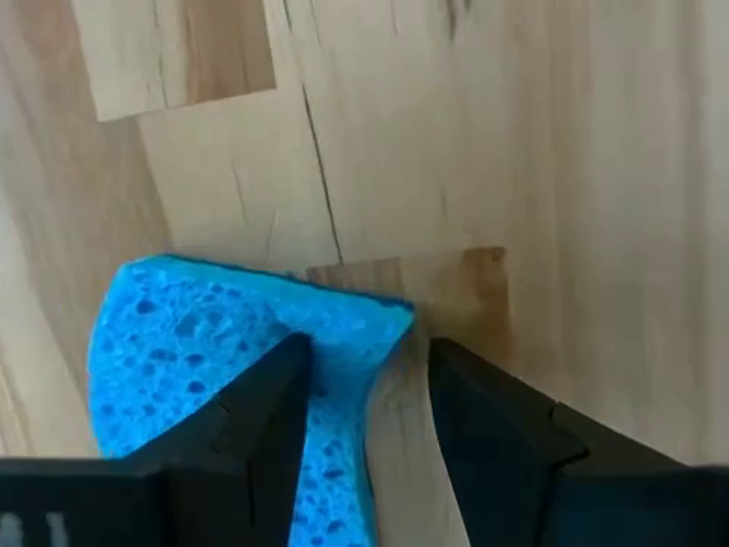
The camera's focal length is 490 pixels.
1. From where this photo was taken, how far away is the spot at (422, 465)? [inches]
I'd say 4.7 inches.
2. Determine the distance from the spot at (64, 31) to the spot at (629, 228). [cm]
roughly 13.1 centimetres
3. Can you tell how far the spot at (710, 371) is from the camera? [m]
I'd estimate 0.108 metres.
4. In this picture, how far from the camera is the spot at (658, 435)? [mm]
Estimated at 112 millimetres.
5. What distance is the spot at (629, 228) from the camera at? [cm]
Roughly 10.4 centimetres.
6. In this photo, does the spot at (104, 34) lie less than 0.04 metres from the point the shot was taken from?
Nope
